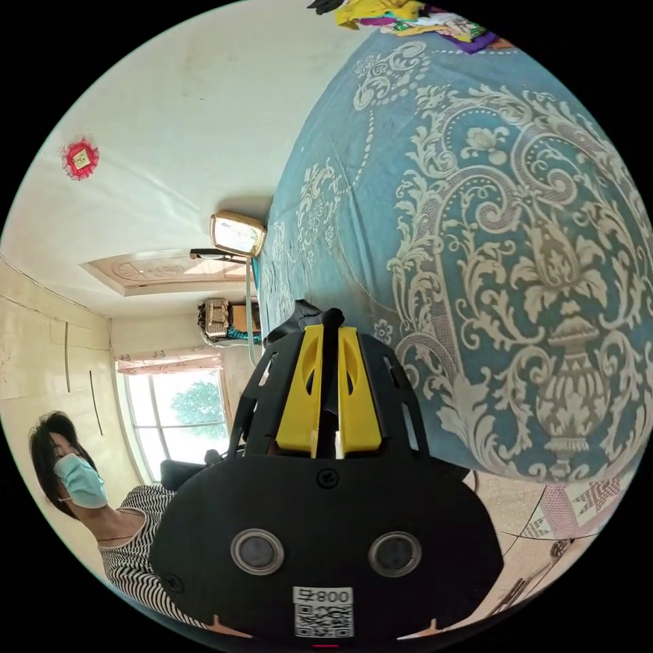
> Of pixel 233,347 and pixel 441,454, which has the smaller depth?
I'd say pixel 441,454.
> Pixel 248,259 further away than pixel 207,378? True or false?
False
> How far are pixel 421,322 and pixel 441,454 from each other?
They're about 0.17m apart.
